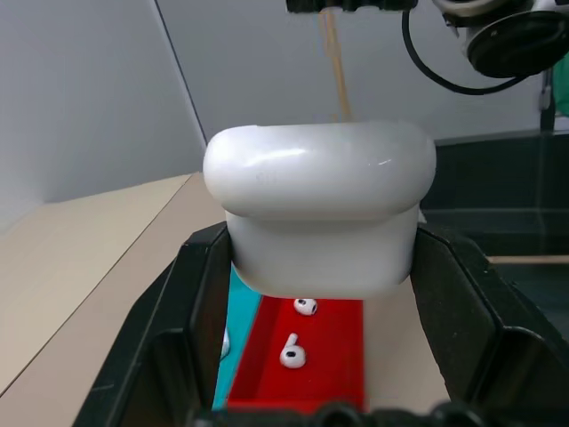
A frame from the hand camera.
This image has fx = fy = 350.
If I'm looking through this camera, how far away is the white case seen at [321, 208]?
(1) 4.2 centimeters
(2) 2.4 centimeters
(3) 7.6 centimeters
(4) 1.3 centimeters
(3) 7.6 centimeters
Tell me the distance from the viewpoint to the spot at [470, 49].
(1) 22.8 centimeters
(2) 14.3 centimeters
(1) 22.8 centimeters
Give an estimate of the distance between the white case seen at [321, 208] and the spot at [280, 133]. Use centimeters.
1.9 centimeters
